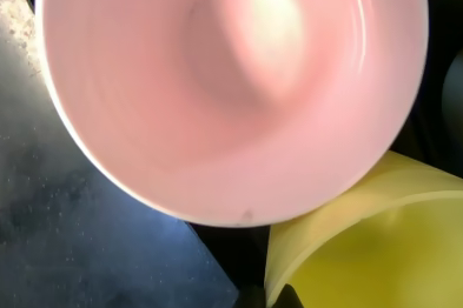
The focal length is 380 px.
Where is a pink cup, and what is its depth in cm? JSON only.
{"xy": [235, 84], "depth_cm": 14.3}
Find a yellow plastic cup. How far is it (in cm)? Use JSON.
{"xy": [436, 274], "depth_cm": 14.1}
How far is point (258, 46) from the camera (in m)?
0.14
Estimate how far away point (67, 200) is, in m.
0.18
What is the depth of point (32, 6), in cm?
14.8
